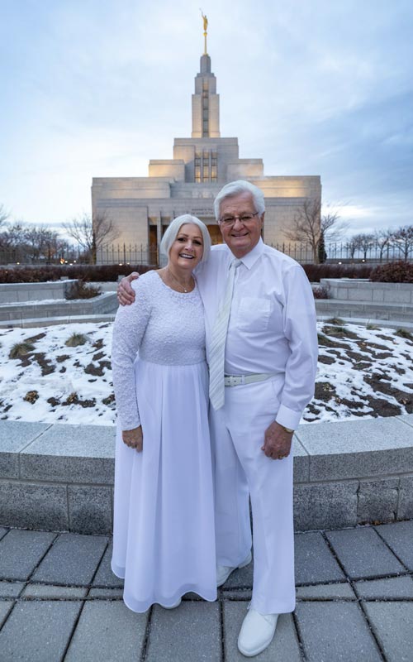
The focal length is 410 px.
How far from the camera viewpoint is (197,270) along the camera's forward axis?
7.38 feet

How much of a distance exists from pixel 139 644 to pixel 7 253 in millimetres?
42985

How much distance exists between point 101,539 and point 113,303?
9670 millimetres

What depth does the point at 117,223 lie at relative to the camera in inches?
1485

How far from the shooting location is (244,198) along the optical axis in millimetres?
1973

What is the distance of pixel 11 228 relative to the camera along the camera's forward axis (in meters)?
49.8

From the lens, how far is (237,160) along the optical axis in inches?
1841

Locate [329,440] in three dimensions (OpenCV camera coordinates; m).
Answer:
(0.86, 0.76, 2.86)

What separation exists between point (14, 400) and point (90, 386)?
766mm

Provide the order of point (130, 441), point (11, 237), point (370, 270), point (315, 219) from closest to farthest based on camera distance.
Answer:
1. point (130, 441)
2. point (370, 270)
3. point (315, 219)
4. point (11, 237)

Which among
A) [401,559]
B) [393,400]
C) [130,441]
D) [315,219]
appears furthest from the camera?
[315,219]

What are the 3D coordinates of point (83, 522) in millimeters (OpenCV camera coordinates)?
(-833, 1299, 2779)

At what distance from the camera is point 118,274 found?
1911 cm

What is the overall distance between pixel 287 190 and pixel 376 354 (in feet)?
130

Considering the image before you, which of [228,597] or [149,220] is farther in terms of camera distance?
[149,220]

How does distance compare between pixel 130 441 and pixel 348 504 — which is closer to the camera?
pixel 130 441

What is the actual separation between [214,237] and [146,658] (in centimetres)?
4126

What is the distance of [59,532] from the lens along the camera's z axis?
280cm

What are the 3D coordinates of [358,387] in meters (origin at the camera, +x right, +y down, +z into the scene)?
(1.61, 0.60, 4.35)

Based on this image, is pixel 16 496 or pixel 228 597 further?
pixel 16 496

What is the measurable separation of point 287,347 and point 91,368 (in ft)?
11.3

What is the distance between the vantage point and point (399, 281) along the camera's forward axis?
37.6 feet

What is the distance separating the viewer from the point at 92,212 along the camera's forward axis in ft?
127
